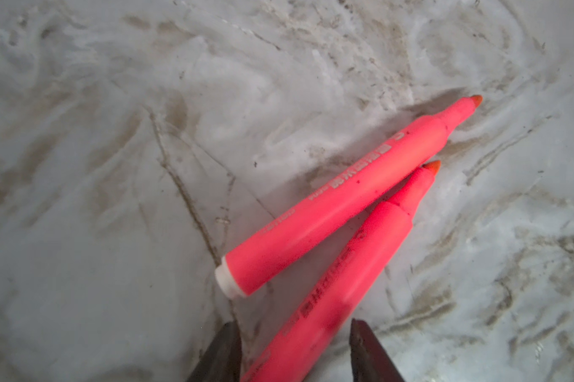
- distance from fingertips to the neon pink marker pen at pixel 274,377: 1.4 cm
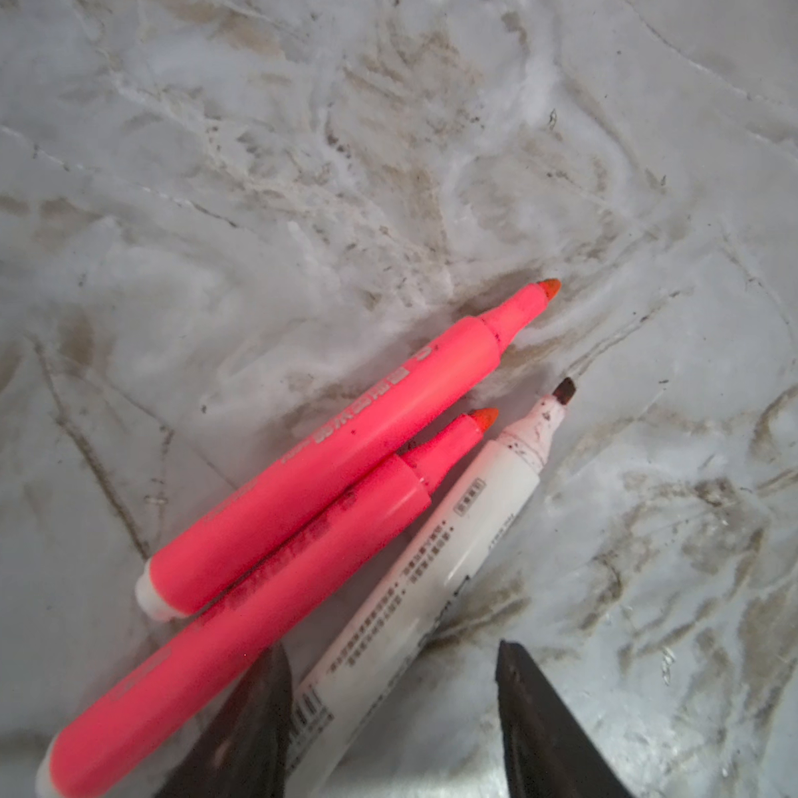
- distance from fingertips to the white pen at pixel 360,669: 0.9 cm
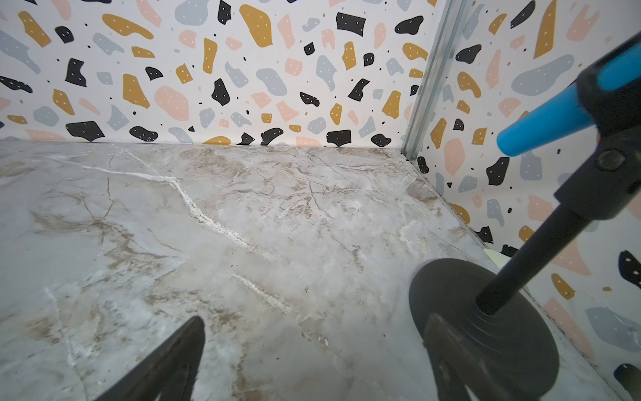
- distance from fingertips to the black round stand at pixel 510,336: 18.8 cm
